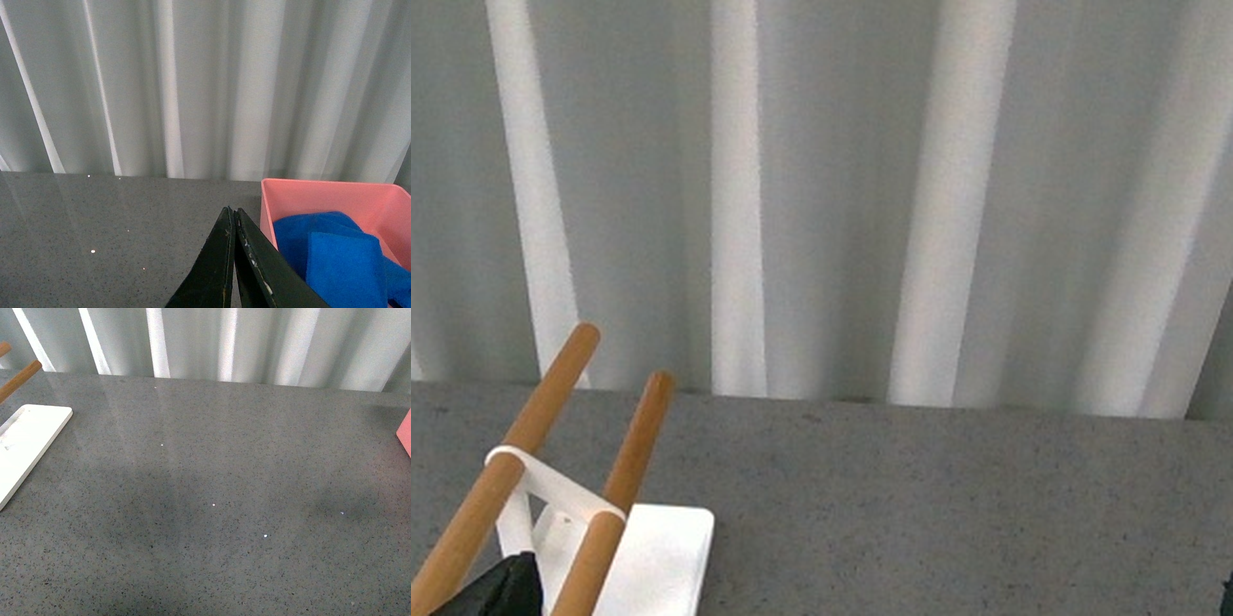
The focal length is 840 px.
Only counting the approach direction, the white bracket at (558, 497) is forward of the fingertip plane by 22.2 centimeters.
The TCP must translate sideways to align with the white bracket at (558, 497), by 11.2 centimeters left.
